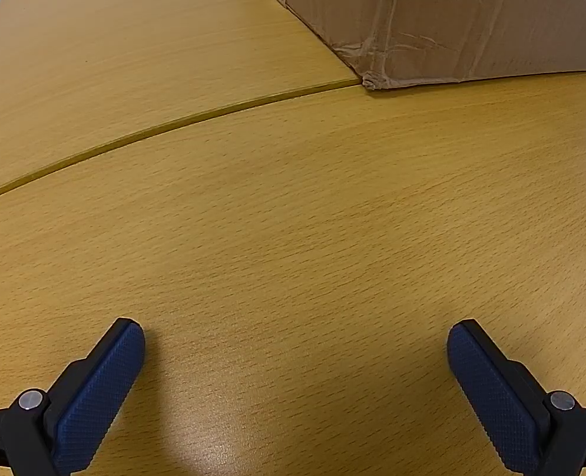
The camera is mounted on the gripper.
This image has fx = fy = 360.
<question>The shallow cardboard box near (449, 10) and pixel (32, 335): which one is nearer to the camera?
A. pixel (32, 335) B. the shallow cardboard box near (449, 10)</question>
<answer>A. pixel (32, 335)</answer>
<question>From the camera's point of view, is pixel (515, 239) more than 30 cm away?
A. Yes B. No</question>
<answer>B. No</answer>
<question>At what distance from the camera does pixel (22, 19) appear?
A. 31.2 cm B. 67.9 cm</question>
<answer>A. 31.2 cm</answer>
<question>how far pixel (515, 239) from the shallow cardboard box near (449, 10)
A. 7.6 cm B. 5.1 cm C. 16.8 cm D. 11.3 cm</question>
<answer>D. 11.3 cm</answer>
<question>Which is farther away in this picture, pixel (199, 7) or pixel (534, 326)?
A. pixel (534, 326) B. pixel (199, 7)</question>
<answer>B. pixel (199, 7)</answer>
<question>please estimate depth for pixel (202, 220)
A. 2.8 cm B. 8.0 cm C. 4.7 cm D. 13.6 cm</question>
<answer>D. 13.6 cm</answer>
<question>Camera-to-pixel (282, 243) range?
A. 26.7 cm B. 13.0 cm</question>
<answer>B. 13.0 cm</answer>
